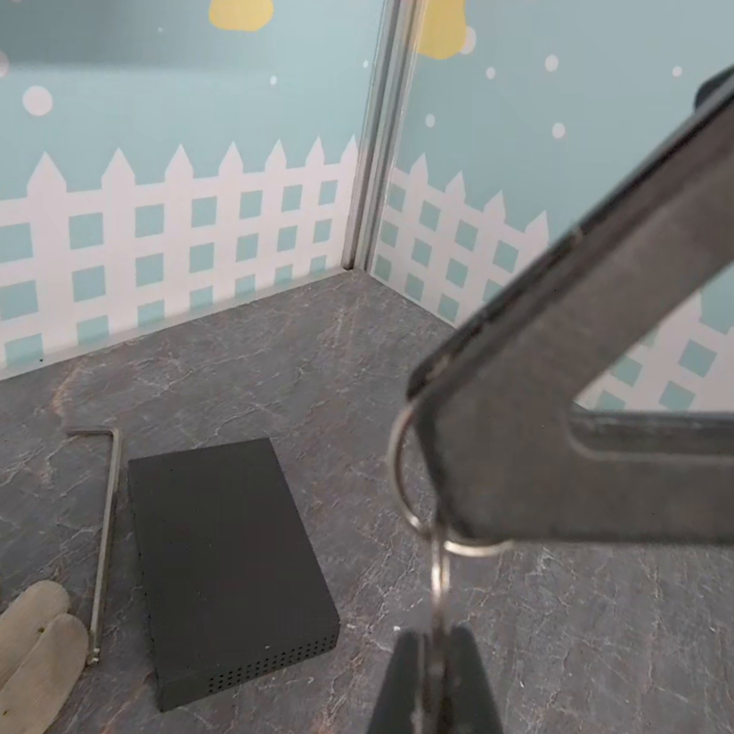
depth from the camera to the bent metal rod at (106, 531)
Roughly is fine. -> about 39 cm
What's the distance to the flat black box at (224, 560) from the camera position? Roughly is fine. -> about 37 cm
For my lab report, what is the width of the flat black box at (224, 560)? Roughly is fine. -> about 10 cm
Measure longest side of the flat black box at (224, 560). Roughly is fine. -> about 16 cm
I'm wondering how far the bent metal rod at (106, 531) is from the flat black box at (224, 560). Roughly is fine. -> about 9 cm
